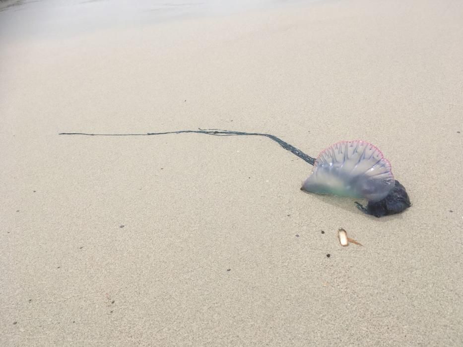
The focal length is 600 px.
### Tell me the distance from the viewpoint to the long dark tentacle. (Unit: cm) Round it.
86 cm.

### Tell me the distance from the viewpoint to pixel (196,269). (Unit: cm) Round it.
64 cm.

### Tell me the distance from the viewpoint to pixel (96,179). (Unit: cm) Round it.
79 cm.

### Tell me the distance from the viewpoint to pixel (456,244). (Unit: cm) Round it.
63 cm.

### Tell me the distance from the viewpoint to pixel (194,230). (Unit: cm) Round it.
68 cm.

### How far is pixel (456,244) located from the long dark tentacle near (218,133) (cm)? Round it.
37 cm.

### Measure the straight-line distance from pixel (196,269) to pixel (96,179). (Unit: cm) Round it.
23 cm.

